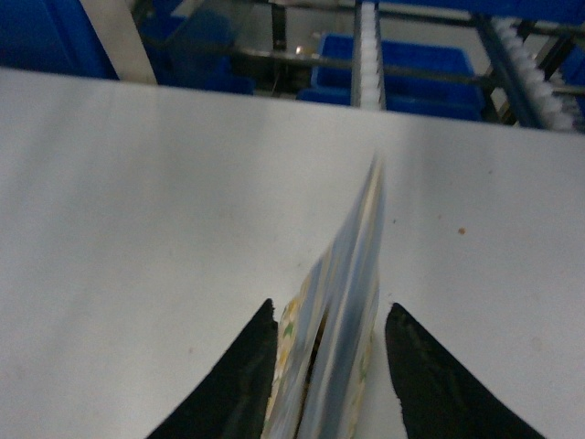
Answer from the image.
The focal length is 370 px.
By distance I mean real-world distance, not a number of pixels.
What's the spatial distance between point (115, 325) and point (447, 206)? around 0.237 m
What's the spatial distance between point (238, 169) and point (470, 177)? around 0.177 m
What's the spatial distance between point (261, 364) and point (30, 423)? around 0.200 m
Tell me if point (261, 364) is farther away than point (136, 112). no
